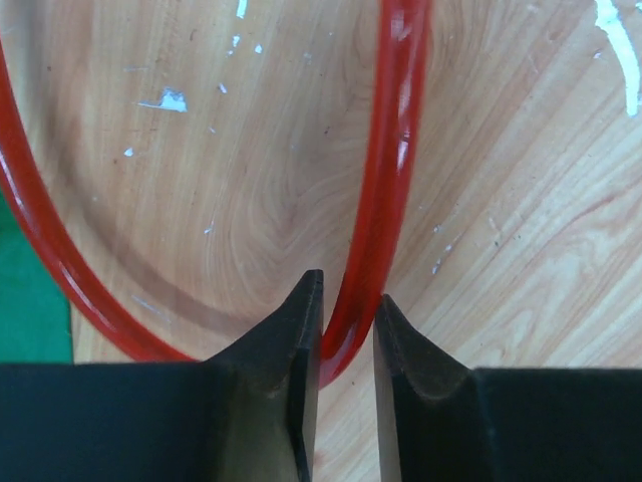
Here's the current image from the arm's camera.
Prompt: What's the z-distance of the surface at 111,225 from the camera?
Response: About 18.4 cm from the camera.

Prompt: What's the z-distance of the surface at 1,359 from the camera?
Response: About 23.7 cm from the camera.

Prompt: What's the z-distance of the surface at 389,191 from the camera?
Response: About 12.1 cm from the camera.

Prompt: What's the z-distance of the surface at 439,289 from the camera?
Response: About 15.3 cm from the camera.

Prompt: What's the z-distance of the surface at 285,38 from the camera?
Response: About 13.2 cm from the camera.

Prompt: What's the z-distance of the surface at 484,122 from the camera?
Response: About 12.4 cm from the camera.

